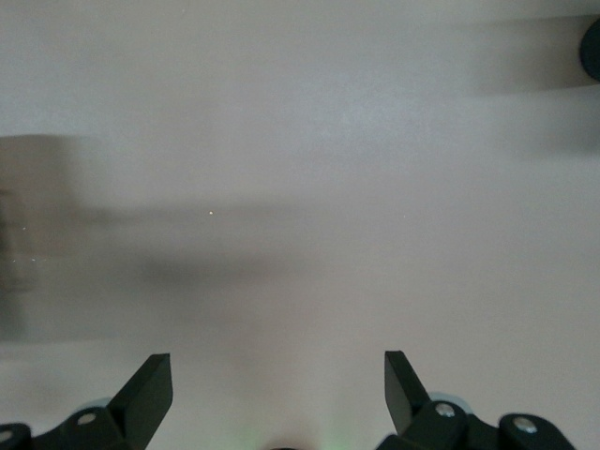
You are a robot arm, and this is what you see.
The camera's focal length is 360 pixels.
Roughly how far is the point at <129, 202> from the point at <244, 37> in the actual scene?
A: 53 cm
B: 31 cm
B
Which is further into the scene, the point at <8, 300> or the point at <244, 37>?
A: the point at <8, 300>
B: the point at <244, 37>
A
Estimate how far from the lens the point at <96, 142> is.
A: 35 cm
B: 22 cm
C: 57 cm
C
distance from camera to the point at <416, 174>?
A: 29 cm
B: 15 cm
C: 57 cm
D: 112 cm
C
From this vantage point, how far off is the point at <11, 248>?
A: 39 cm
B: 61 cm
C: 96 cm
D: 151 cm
B
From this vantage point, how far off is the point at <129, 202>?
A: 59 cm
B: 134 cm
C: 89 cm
A
